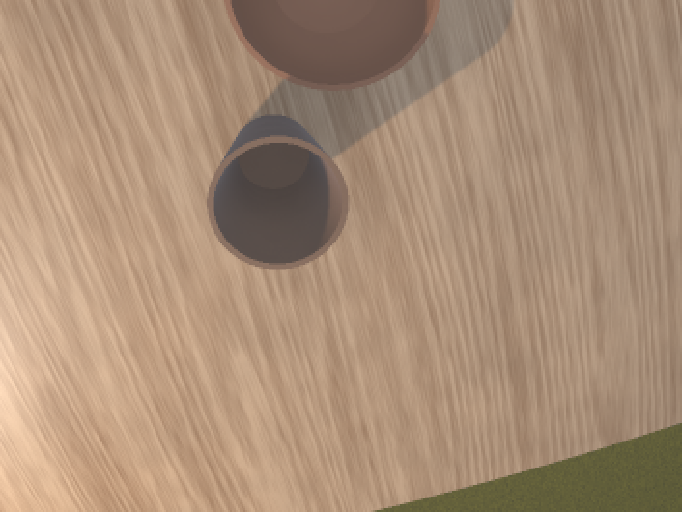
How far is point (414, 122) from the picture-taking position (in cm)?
43.5

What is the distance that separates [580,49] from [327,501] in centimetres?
35.4

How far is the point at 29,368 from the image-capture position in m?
0.472

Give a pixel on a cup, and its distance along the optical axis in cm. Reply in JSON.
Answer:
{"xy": [277, 196], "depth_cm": 43.0}

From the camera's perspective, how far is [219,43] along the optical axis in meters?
0.406

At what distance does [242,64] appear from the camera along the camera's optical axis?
412 millimetres

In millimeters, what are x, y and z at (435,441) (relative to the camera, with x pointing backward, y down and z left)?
(-528, 129, -68)

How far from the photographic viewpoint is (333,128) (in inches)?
17.00

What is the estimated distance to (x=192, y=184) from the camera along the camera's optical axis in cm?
43.6

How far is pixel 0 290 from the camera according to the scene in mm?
448

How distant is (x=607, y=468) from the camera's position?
5.672 ft

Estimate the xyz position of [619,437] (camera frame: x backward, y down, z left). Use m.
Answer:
(-0.545, 0.132, -0.213)
